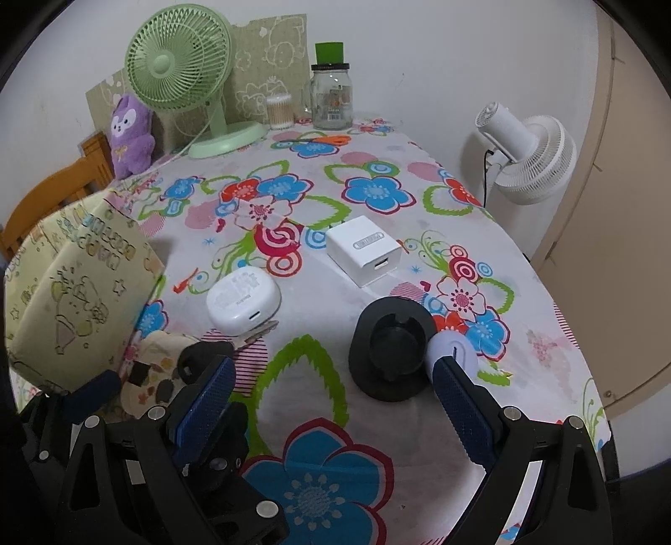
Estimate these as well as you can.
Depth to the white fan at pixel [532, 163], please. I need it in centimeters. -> 42.5 cm.
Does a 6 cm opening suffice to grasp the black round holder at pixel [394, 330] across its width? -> Yes.
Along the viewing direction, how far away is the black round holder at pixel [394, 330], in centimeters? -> 15.5 cm.
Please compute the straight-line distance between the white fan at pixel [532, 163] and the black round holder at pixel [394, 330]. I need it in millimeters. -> 606 mm.
